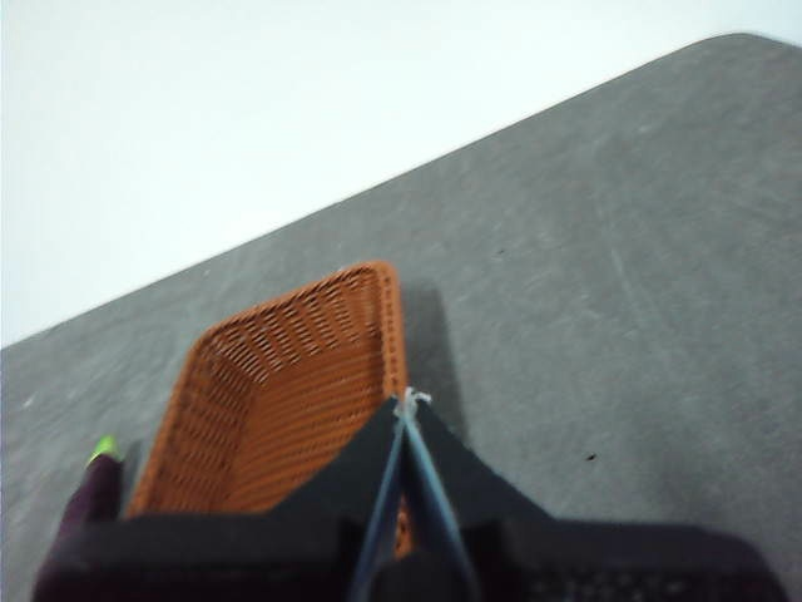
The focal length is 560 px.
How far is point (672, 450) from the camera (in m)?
0.311
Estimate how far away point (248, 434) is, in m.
0.445
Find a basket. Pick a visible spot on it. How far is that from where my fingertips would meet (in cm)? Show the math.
Where the fingertips would meet: pixel (410, 408), depth ≈ 13.4 cm
Basket: pixel (282, 401), depth ≈ 45.8 cm
Forward = object depth - fingertip depth = 45.8 - 13.4 = 32.4 cm
Right of the fingertips ≈ -10.4 cm
Down from the fingertips ≈ 5.7 cm
Straight-line distance = sqrt(forward^2 + right^2 + down^2) = sqrt(32.4^2 + (-10.4)^2 + 5.7^2) = 34.5 cm
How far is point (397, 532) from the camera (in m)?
0.253
